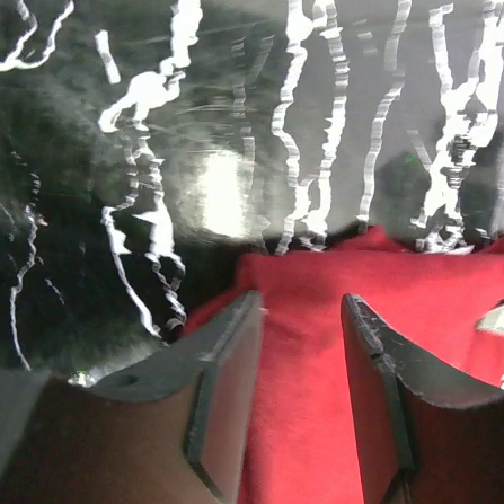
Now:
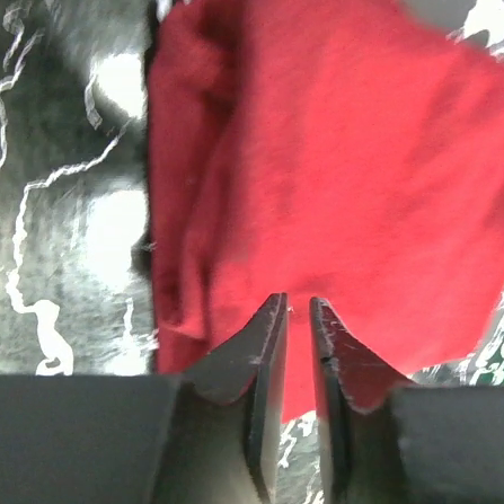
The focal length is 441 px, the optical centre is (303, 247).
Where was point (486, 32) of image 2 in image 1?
[440, 209]
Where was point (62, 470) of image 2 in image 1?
on the gripper
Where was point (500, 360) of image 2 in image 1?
hidden
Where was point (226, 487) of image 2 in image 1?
on the gripper
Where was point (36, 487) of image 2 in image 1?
on the gripper
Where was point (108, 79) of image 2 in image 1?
hidden
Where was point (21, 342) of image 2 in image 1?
out of view
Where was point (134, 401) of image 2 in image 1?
on the gripper
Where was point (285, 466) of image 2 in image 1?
out of view
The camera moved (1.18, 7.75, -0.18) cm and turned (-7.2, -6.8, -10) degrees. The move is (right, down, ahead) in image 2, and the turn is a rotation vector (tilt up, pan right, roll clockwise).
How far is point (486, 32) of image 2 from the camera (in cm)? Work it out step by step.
Same point in image 1: (440, 209)
Lens distortion: small
Corrected for the turn = (440, 209) rotated by (7.2, 6.8, 10) degrees = (512, 180)
Shift in y = 180 - 32 = 148 px
Pixels from centre = 180 - 247 = -67 px
Depth = (focal length * move down - pixels from centre * move ahead) / shift = (441 * 7.75 - (-67) * (-0.18)) / 148 = (3417.75 - 12.06) / 148 = 3405.69 / 148 = 23.0 cm
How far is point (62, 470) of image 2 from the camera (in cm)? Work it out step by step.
Same point in image 1: it moves with the camera, so can't triangulate
Estimated depth ≈ 3.0 cm
